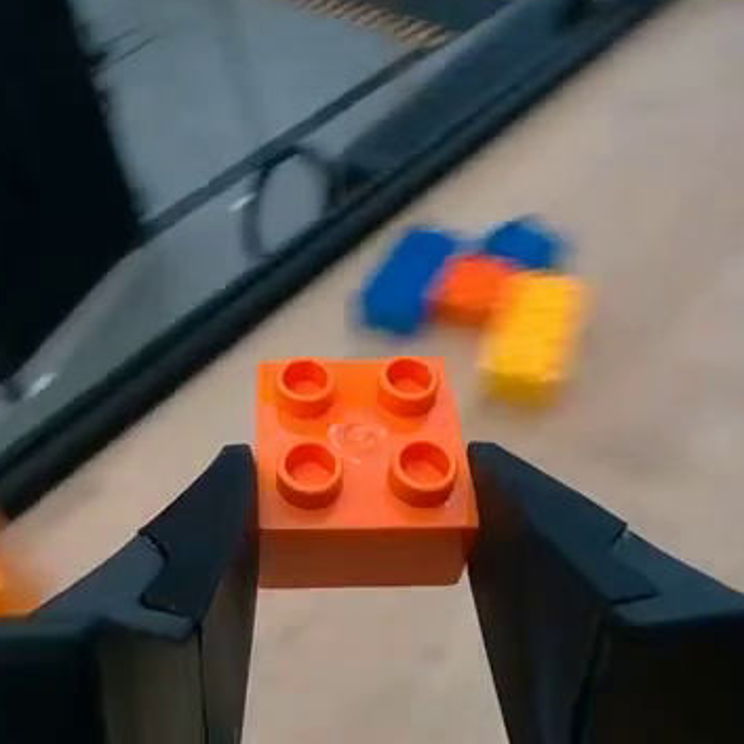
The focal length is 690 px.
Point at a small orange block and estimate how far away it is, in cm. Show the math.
Pixel: (471, 287)
Edge pixels: (437, 280), (505, 297)
Span in the image = sqrt((505 - 437)^2 + (297 - 280)^2) = 70 px
Actual span: about 3.3 cm
Distance = focal length * actual span / span in the image = 690 * 3.3 / 70 = 32.5 cm
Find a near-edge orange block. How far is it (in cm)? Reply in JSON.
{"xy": [367, 504], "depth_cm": 9.6}
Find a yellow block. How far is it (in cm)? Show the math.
Pixel: (536, 323)
Edge pixels: (489, 324), (575, 348)
Span in the image = sqrt((575 - 489)^2 + (348 - 324)^2) = 89 px
Actual span: about 3.8 cm
Distance = focal length * actual span / span in the image = 690 * 3.8 / 89 = 29.5 cm
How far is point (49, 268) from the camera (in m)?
1.453
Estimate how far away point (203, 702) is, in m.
0.066
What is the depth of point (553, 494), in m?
0.084
